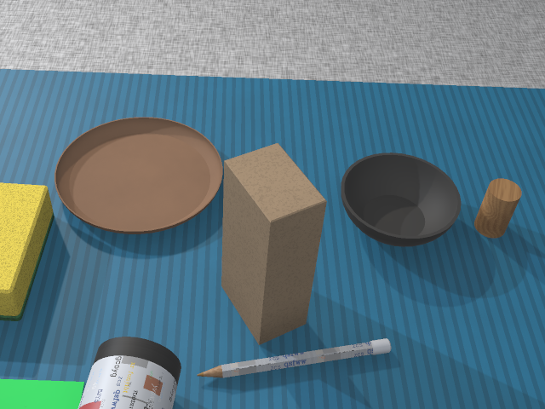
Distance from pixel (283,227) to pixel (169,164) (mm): 249
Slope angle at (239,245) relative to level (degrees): 90
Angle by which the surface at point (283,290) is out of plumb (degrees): 0
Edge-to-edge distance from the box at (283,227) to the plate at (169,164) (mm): 68
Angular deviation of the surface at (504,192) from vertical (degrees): 90
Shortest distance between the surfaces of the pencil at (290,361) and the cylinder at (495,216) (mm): 158
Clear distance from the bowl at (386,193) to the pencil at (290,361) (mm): 86
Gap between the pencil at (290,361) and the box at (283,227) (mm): 15
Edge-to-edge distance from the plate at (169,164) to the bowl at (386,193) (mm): 110
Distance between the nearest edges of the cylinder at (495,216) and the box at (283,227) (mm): 194
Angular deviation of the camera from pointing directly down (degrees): 44
